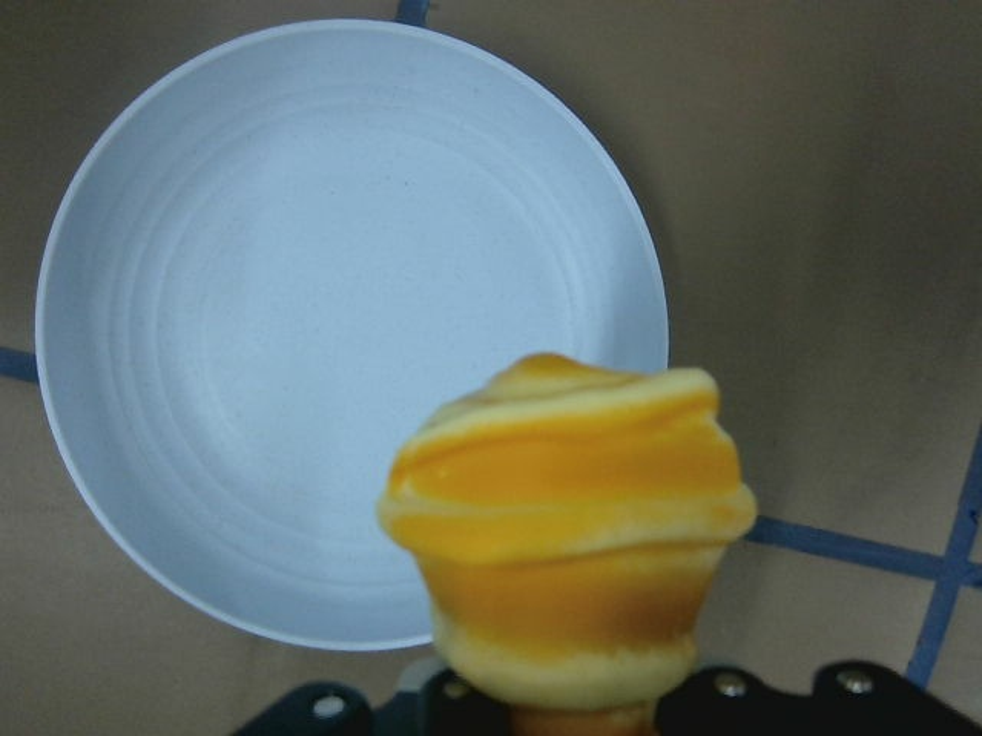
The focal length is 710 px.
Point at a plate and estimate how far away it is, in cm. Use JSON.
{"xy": [342, 215], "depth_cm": 24.2}
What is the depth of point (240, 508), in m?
0.248
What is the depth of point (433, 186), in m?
0.242
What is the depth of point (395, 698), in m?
0.111
